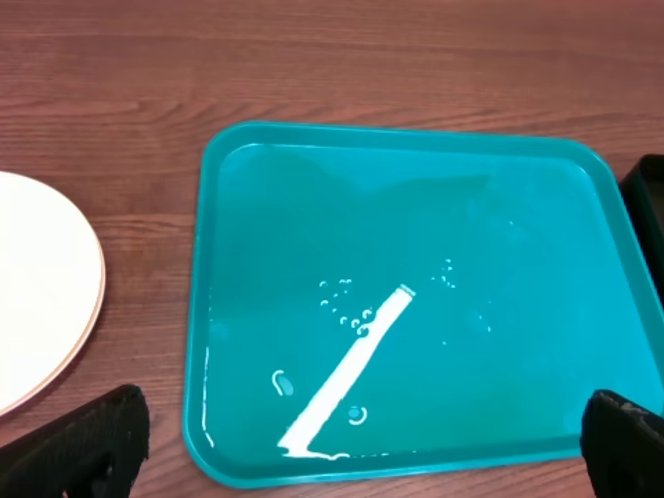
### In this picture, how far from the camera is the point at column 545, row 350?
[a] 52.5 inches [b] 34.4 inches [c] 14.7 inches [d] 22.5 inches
c

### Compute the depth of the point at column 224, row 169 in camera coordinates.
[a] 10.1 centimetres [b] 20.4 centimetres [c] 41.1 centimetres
c

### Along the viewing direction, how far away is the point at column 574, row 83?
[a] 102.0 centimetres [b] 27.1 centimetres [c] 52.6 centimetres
c

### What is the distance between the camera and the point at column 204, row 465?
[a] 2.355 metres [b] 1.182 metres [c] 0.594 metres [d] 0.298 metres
d

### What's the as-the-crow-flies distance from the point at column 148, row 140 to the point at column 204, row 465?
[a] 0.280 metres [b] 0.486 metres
a

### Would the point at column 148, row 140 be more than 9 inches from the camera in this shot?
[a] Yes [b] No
a

